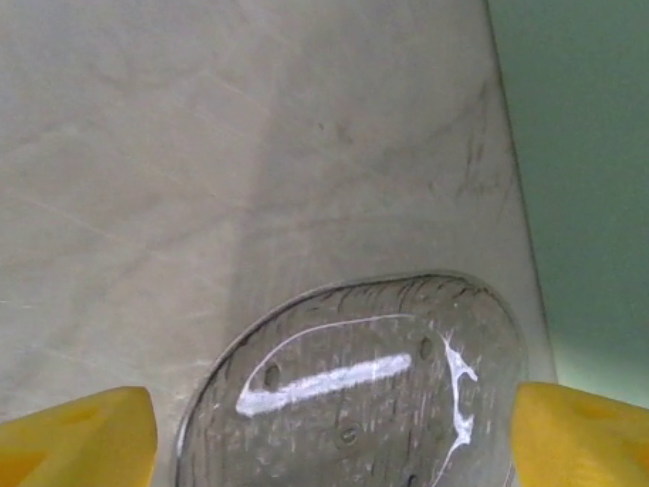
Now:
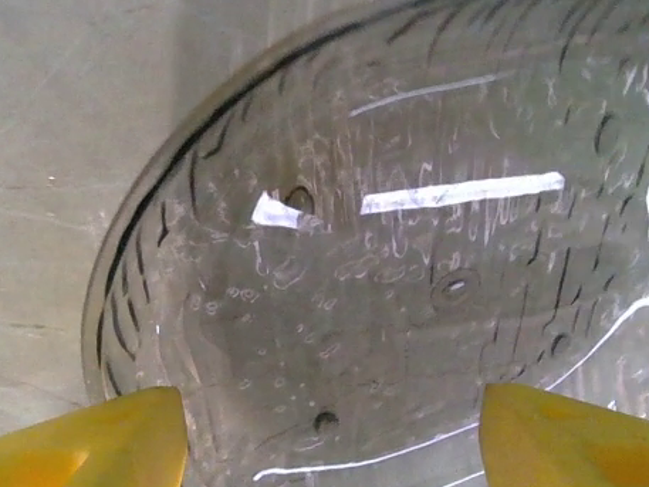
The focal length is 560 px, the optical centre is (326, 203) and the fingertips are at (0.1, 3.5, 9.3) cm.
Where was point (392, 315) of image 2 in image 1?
[313, 451]
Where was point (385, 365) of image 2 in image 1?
out of view
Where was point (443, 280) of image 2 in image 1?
[343, 428]
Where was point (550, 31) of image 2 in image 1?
[392, 299]
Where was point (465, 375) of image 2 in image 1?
out of view
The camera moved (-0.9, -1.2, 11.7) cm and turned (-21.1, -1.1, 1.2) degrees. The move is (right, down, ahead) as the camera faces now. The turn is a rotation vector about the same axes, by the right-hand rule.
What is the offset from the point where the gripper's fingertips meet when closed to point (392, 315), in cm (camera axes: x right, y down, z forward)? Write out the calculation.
Same point in image 1: (313, 451)
Lens distortion: small
Corrected for the turn = (313, 451) rotated by (21.1, 1.1, -1.2) degrees = (327, 230)
Parallax in y = 230 - 315 = -85 px
Pixels from centre = 230 - 203 = 27 px
Depth = (focal length * move down - pixels from centre * move ahead) / parallax = (560 * (-1.2) - 27 * 11.7) / (-85) = (-672 - 315.9) / (-85) = -987.9 / (-85) = 11.6 cm
Right of the camera = (x - centre x) * depth / focal length = (392 - 326) * 11.6 / 560 = 1.4 cm
Down from the camera = (y - centre y) * depth / focal length = (315 - 203) * 11.6 / 560 = 2.3 cm
From the fingertips = (right, down, depth) - fingertips = (1.4, 2.3, 11.6) - (0.1, 3.5, 9.3) = (1.3, -1.2, 2.3) cm
Between the fingers? no
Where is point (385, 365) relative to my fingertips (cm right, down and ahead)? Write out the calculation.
Same point in image 1: out of view, so can't triangulate
Depth ≈ 13.2 cm
Right of the camera = (x - centre x) * depth / focal length = (385 - 326) * 13.2 / 560 = 1.4 cm
Down from the camera = (y - centre y) * depth / focal length = (365 - 203) * 13.2 / 560 = 3.8 cm
From the fingertips = (right, down, depth) - fingertips = (1.4, 3.8, 13.2) - (0.1, 3.5, 9.3) = (1.3, 0.3, 3.9) cm
Between the fingers? no
